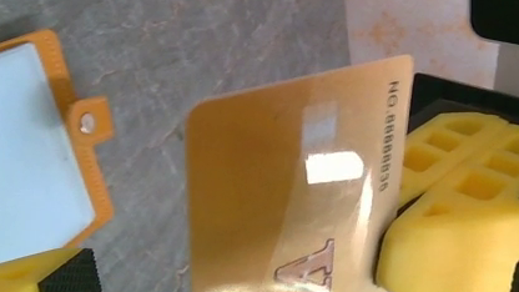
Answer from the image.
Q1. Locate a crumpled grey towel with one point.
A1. no crumpled grey towel in this image

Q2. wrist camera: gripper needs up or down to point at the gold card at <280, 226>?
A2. up

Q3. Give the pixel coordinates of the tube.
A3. can't see any tube

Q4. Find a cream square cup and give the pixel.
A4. not in frame

